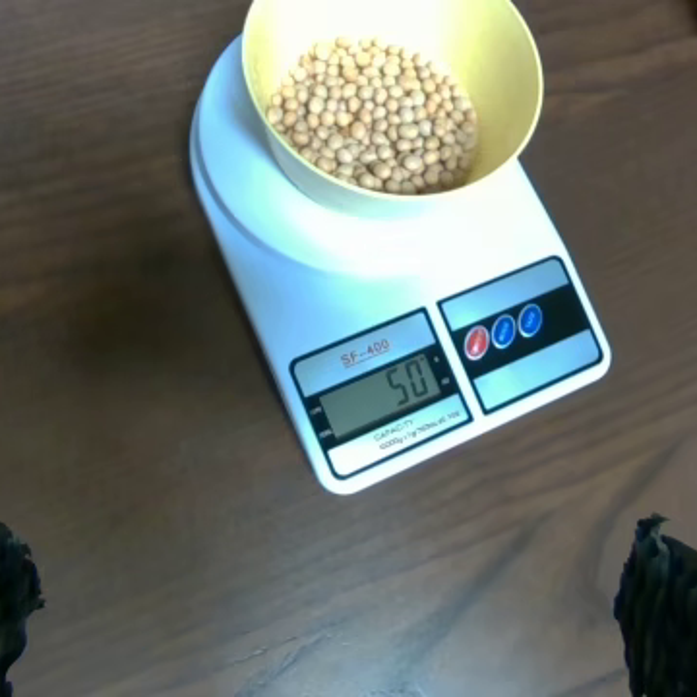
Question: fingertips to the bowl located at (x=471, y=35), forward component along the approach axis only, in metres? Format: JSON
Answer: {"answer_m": 0.235}

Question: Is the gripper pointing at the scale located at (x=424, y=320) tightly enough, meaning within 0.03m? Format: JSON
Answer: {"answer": false}

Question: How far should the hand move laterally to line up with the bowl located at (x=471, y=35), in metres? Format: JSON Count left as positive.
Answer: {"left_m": -0.061}

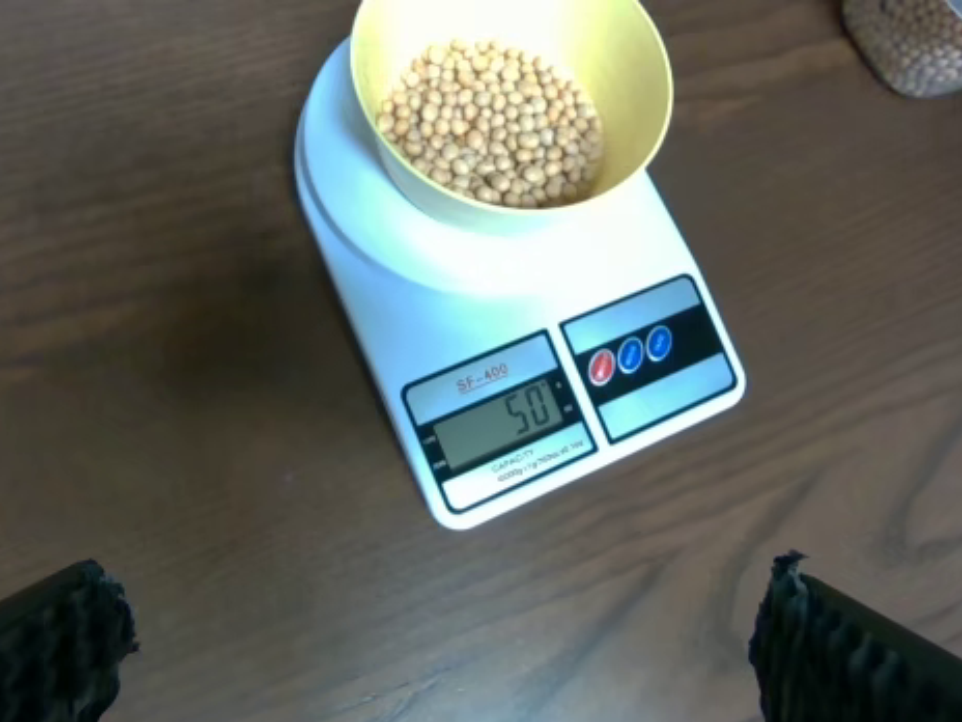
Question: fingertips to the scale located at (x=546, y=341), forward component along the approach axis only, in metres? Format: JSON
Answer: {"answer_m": 0.187}

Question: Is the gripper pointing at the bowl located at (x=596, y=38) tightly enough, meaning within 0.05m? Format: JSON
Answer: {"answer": false}

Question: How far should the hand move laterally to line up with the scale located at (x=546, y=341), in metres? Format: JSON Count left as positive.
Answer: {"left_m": -0.041}

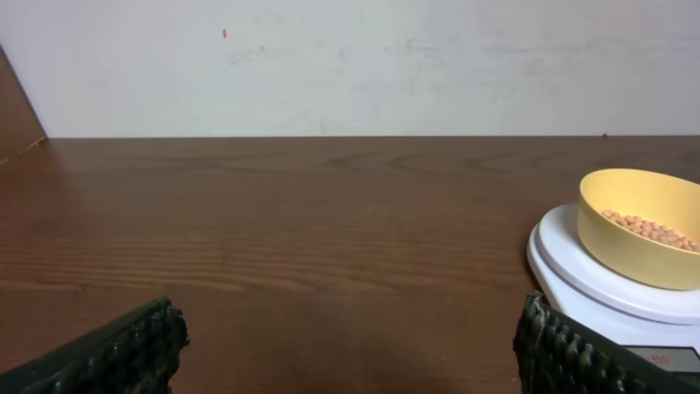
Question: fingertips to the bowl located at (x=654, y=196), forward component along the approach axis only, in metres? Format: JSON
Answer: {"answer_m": 0.218}

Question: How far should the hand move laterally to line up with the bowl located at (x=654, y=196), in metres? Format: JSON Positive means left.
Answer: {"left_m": -0.274}

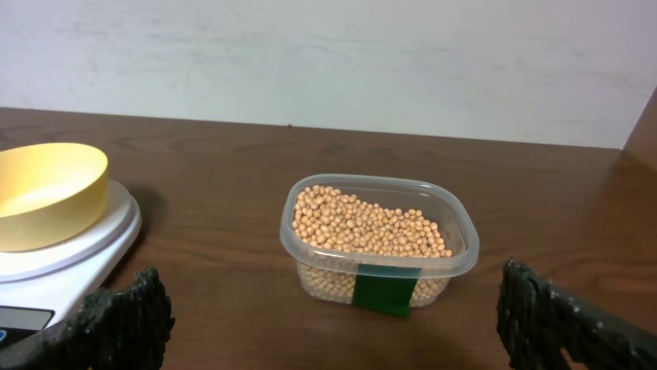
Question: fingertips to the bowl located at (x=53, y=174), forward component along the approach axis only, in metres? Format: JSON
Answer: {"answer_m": 0.223}

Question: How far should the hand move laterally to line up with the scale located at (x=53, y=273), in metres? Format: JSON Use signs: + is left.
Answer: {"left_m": 0.219}

